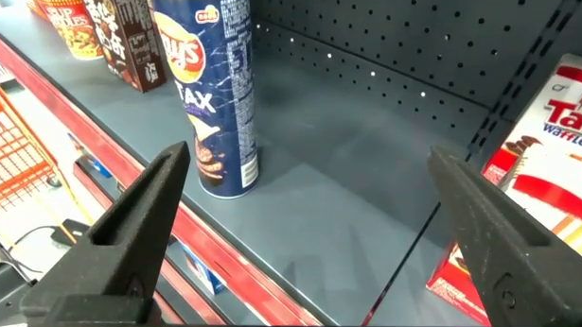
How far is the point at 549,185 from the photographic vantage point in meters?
0.172

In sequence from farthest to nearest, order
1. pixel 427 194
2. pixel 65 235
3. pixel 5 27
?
pixel 65 235
pixel 5 27
pixel 427 194

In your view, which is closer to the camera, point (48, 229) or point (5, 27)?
point (5, 27)

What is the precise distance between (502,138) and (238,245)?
33.1cm

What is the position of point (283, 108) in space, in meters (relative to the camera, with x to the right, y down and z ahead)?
(-0.010, -0.078, 0.436)

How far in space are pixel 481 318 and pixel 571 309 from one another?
0.232 m

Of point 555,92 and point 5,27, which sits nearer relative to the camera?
point 555,92

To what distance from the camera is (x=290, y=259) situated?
11.12 inches

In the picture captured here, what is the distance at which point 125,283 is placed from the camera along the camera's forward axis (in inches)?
2.79

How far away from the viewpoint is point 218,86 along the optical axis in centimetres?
22.1

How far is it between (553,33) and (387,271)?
0.889 ft

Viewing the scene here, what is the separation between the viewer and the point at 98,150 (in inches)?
15.96

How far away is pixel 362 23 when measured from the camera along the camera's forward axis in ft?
1.313

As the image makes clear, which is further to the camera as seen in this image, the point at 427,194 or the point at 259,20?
the point at 259,20

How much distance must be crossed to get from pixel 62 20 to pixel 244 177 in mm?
396

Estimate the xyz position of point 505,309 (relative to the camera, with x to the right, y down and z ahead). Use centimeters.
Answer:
(5.4, 3.7, 7.8)

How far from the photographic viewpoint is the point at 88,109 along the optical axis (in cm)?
42.0

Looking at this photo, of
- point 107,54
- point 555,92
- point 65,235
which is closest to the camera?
point 555,92

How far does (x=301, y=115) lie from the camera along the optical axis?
1.398 feet

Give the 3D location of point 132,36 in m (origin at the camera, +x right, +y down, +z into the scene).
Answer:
(-0.202, -0.162, 0.390)

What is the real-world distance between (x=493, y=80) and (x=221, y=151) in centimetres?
30.6

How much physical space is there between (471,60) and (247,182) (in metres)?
0.283

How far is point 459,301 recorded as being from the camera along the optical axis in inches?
9.95
